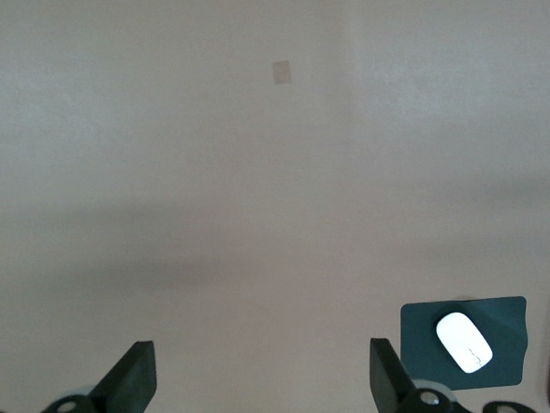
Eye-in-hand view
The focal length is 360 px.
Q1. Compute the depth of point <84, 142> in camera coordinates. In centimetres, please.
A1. 51.8 centimetres.

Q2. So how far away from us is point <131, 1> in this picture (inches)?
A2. 19.1 inches.

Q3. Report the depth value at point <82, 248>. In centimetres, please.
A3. 54.4 centimetres.

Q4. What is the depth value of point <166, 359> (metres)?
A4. 0.575 metres.

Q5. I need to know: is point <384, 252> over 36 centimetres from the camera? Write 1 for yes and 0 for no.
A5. 1

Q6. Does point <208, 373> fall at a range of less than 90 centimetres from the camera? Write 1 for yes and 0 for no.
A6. 1

